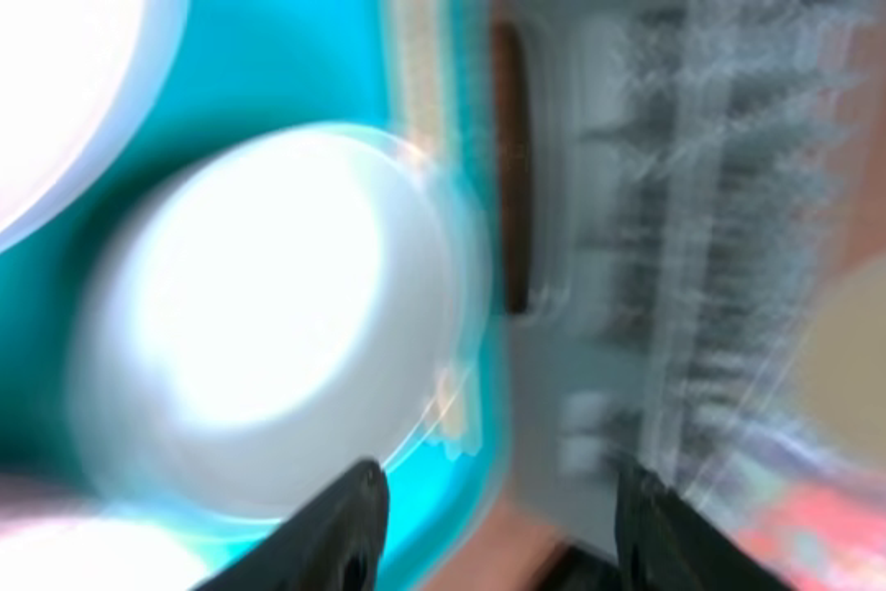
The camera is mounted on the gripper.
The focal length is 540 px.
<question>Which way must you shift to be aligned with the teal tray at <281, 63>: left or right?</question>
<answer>left</answer>
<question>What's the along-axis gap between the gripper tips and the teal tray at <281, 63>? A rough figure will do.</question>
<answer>113 millimetres</answer>
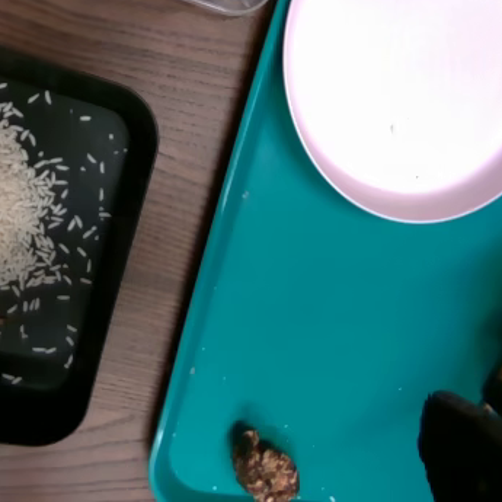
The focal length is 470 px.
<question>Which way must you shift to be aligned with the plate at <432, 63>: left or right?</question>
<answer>right</answer>
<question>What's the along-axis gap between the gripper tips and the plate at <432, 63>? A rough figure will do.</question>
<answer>228 millimetres</answer>
